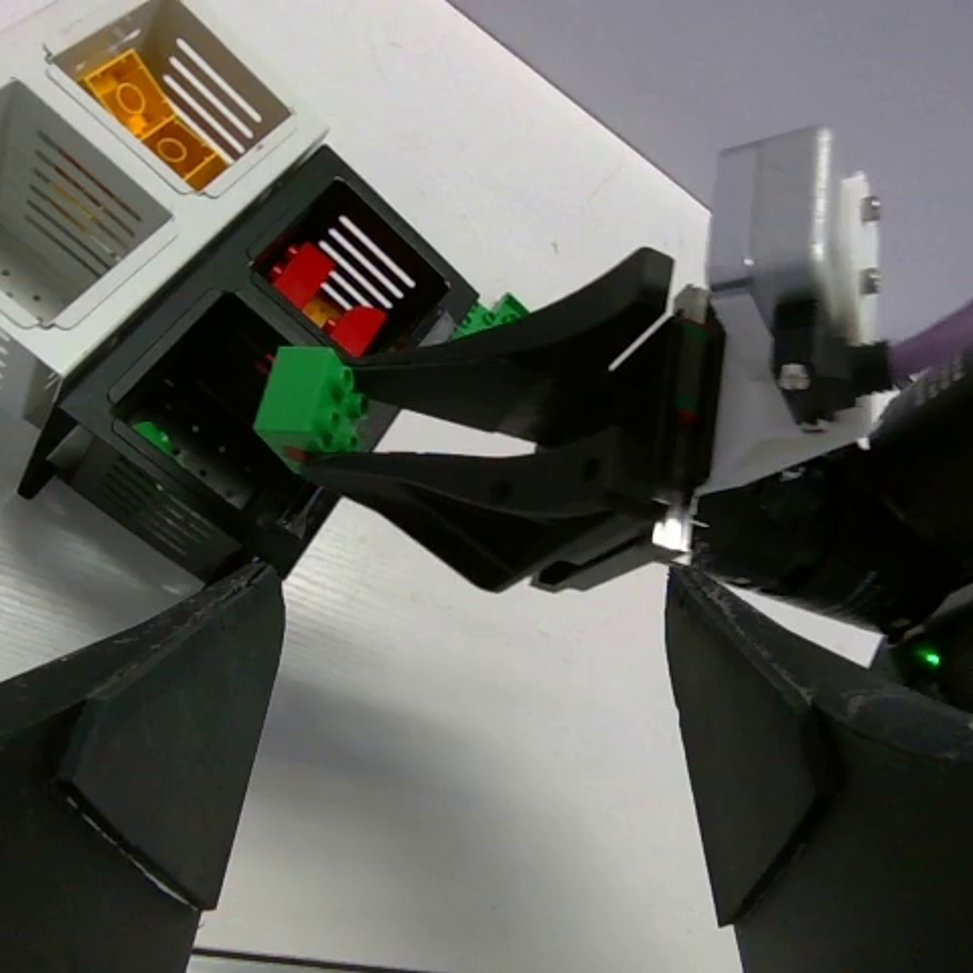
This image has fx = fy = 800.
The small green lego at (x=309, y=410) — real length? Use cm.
4.3
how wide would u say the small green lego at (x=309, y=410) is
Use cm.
3.0
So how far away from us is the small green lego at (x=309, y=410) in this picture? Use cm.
24.8
